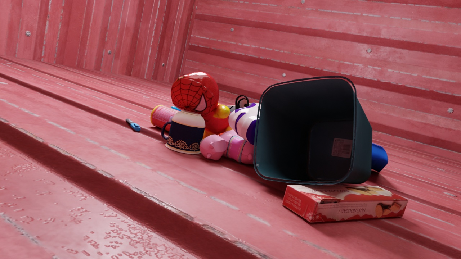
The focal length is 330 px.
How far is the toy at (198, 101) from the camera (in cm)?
85.3
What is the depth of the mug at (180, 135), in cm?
79.4
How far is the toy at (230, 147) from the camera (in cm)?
78.2
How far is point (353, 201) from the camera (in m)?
0.589
